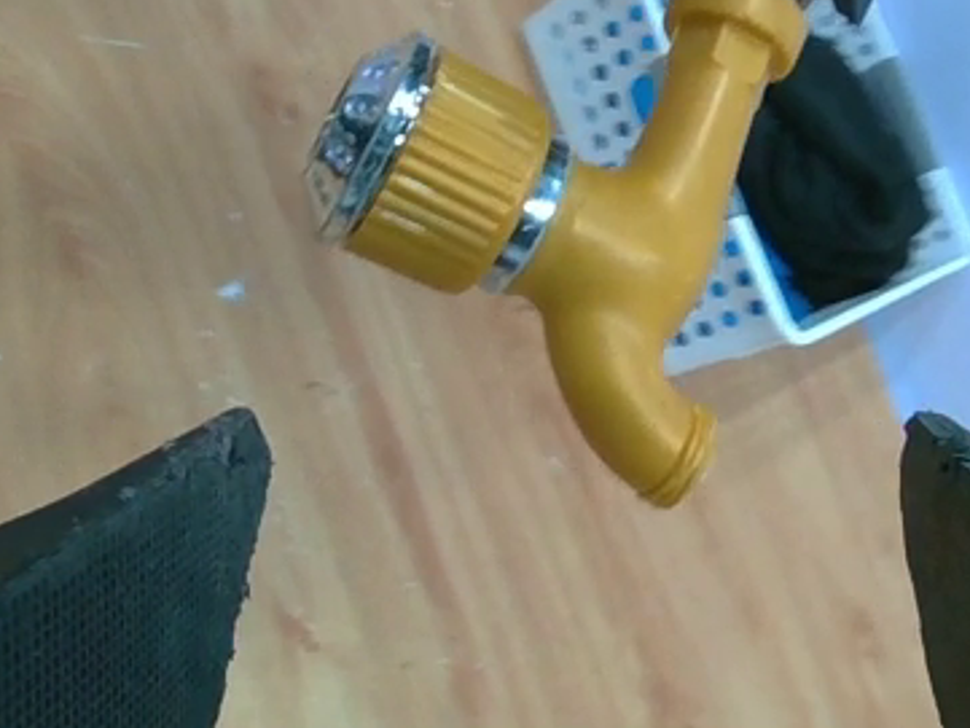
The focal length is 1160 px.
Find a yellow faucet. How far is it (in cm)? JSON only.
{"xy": [463, 202], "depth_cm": 18.2}
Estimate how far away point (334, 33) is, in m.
0.477
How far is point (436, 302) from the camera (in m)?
0.470
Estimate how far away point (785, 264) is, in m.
0.648
